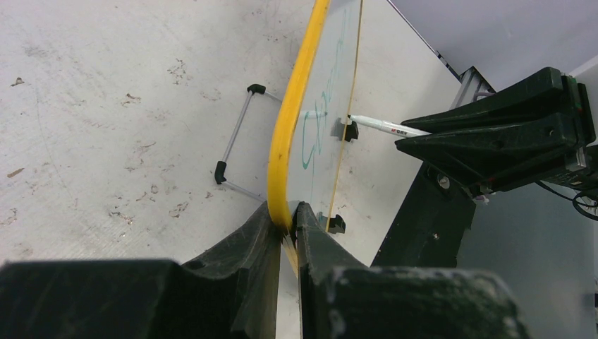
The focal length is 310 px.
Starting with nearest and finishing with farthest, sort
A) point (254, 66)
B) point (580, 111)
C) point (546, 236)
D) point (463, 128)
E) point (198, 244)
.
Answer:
point (580, 111) < point (463, 128) < point (198, 244) < point (254, 66) < point (546, 236)

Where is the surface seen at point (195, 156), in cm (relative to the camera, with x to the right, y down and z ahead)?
(-11.6, -1.9, 34.8)

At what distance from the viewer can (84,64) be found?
326mm

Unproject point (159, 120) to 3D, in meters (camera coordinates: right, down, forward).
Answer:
(-0.156, -0.060, 0.344)

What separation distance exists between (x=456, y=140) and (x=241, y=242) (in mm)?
223

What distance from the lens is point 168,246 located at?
0.995 ft

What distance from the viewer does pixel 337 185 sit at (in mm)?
426

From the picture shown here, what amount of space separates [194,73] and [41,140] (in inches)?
7.02

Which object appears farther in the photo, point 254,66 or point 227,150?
point 254,66

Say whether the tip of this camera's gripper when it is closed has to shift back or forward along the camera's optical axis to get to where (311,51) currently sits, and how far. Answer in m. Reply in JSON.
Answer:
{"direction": "back", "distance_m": 0.034}

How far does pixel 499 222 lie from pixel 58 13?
0.747 m

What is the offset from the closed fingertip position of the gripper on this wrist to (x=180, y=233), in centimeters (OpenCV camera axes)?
(-11.5, 4.5, 16.3)

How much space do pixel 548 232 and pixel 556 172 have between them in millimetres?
572

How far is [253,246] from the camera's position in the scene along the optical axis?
8.9 cm

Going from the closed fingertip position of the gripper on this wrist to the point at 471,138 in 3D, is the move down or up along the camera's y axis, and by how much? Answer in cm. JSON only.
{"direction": "up", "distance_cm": 4.6}

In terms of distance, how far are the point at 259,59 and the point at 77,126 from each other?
0.812ft

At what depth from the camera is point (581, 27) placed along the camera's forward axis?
0.589 m

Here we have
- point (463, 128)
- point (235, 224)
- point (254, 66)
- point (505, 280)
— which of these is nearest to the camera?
point (463, 128)

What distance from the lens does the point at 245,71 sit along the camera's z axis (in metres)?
0.424

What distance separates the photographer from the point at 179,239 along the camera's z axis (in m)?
0.310

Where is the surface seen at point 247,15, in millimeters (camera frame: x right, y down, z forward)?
(-76, -241, 462)

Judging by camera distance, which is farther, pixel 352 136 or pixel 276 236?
pixel 352 136

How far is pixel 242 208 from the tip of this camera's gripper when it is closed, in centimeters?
21.2

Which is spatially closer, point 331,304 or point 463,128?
point 331,304

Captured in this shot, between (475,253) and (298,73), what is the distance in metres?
0.533

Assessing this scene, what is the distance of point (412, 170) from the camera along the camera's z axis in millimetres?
512

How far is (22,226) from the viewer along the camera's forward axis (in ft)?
0.840
